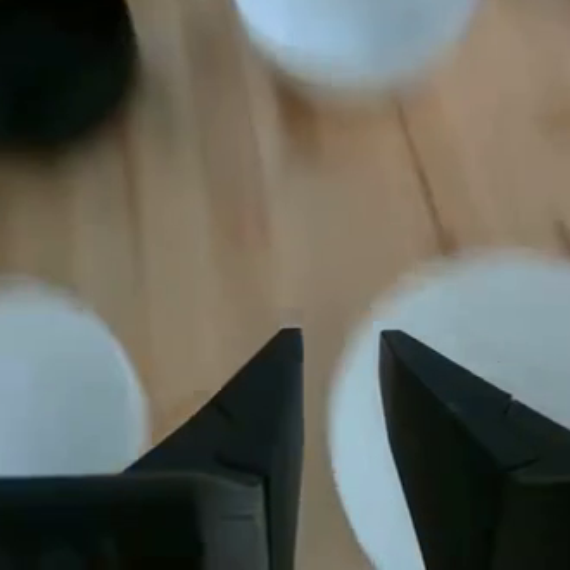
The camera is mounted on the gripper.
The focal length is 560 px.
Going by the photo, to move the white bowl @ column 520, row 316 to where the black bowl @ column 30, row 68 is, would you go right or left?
Left
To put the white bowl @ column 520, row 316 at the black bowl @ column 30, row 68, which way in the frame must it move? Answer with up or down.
Up
